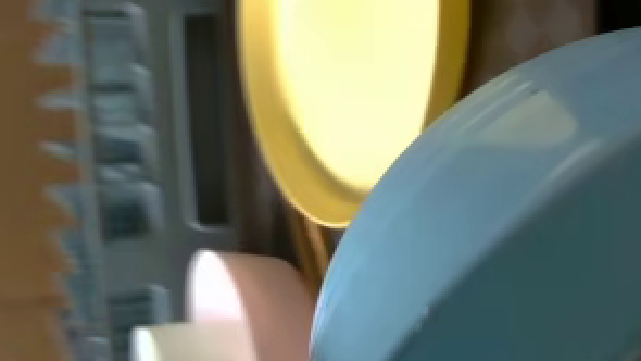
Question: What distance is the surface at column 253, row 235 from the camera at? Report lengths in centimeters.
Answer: 45.4 cm

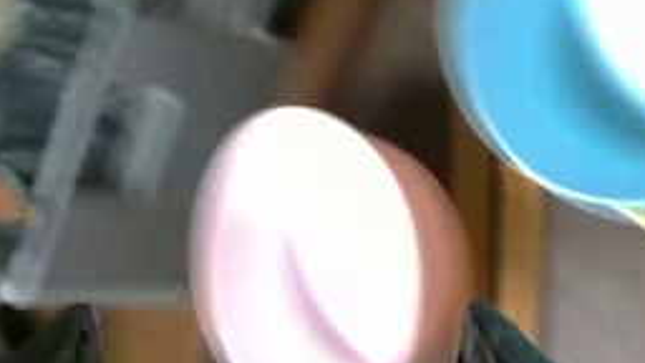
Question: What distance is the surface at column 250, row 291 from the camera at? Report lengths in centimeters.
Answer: 36.9 cm

